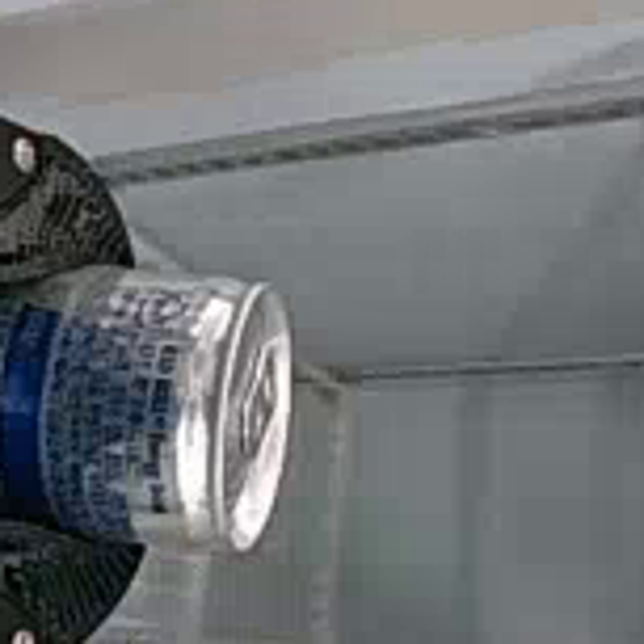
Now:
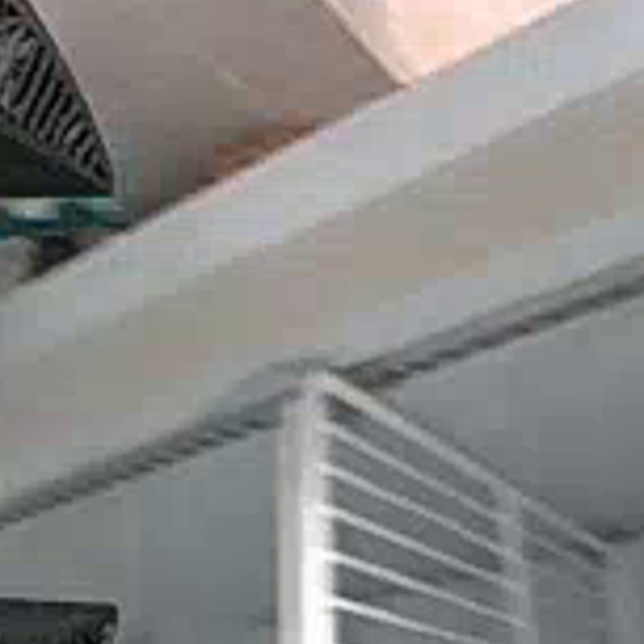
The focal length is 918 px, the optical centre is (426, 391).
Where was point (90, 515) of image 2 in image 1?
out of view
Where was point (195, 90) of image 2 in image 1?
out of view
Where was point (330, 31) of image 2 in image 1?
out of view
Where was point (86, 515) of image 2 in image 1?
out of view
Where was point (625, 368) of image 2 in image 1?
[335, 222]
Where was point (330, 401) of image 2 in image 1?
hidden
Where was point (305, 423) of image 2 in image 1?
hidden
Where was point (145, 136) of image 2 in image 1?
out of view
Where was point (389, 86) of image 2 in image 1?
out of view
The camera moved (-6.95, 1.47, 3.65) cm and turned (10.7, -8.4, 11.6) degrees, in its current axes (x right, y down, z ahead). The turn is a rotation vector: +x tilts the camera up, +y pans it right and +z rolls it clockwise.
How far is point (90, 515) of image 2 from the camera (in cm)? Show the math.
Same point in image 1: out of view, so can't triangulate
Estimated depth ≈ 47.8 cm
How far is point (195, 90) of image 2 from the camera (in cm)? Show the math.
Same point in image 1: out of view, so can't triangulate
Estimated depth ≈ 118.8 cm
